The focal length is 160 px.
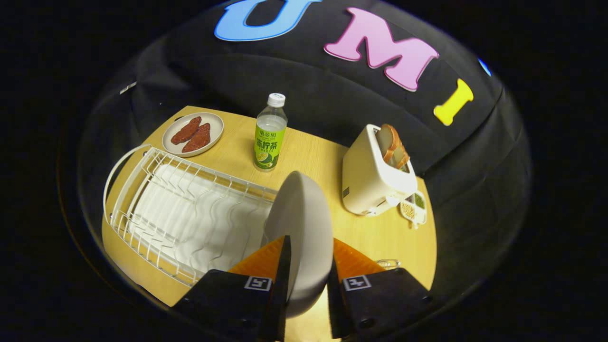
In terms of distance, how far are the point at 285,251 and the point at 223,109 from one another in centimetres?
63.4

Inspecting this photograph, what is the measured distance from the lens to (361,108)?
477 mm

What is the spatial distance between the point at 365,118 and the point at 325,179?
32.1 centimetres

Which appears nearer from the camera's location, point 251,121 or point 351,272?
point 351,272

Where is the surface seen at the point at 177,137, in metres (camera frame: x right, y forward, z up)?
(-0.384, 0.322, 0.136)

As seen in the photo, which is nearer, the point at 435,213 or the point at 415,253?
the point at 415,253

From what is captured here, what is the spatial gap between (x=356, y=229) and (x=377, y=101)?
1.562 ft

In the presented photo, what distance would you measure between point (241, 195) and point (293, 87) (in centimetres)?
41.2

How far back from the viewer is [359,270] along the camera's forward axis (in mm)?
79

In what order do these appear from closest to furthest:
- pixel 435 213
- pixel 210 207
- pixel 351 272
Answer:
1. pixel 351 272
2. pixel 210 207
3. pixel 435 213

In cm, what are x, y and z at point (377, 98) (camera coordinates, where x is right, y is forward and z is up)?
(23.8, 43.3, 31.1)

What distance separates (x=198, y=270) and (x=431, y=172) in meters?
1.138

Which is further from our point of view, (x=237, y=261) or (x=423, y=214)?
(x=423, y=214)

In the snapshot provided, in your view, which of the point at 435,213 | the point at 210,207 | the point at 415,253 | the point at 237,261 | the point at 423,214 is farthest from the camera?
the point at 435,213

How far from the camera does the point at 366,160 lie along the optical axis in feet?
1.039

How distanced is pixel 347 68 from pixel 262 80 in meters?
0.276

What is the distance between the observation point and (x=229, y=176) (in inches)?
10.09

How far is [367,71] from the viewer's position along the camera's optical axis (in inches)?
13.80

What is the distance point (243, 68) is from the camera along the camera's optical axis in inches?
13.97

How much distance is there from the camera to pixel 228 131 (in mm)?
413

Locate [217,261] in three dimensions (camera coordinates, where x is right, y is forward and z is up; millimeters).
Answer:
(-166, 210, -177)

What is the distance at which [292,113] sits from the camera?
520 mm

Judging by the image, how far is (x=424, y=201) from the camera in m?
0.465
